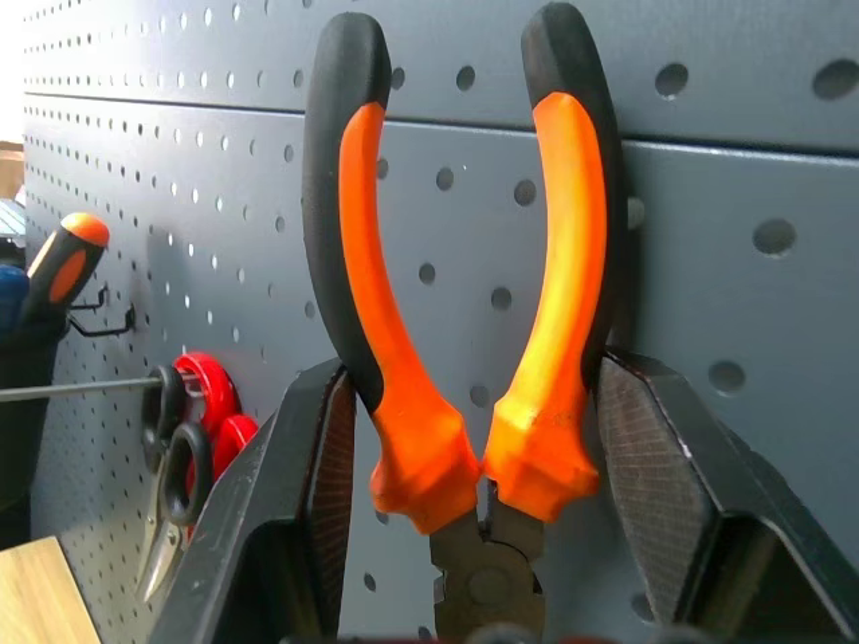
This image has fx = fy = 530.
Relative to the camera, the pliers at pixel (538, 468) sits at a depth of 3 inches.
